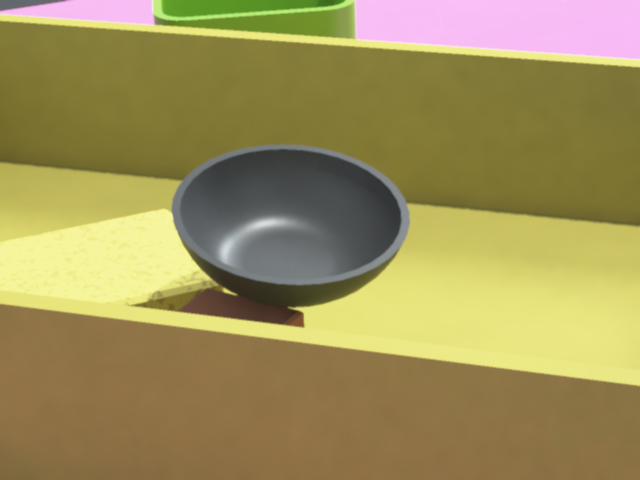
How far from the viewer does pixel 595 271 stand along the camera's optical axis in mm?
696

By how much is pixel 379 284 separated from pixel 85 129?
188mm

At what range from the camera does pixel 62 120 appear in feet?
2.640

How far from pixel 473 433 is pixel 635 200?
254mm

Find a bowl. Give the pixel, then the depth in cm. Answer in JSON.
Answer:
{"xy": [290, 223], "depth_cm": 63.3}

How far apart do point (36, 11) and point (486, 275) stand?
1.467 feet

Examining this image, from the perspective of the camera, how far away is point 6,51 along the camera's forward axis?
798 millimetres

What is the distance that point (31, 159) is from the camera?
0.820 m

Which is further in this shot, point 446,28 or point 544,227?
point 446,28

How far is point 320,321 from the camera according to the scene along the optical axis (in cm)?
66.8

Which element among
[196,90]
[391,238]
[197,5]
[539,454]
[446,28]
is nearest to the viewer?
[539,454]

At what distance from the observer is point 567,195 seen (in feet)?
2.423

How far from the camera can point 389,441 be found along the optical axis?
1.687ft

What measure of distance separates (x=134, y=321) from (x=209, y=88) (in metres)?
0.264

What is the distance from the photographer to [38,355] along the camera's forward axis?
543 millimetres

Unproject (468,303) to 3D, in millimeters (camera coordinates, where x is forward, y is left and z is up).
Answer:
(676, -59, -25)

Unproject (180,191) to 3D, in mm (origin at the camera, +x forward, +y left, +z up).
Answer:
(606, 50, 17)
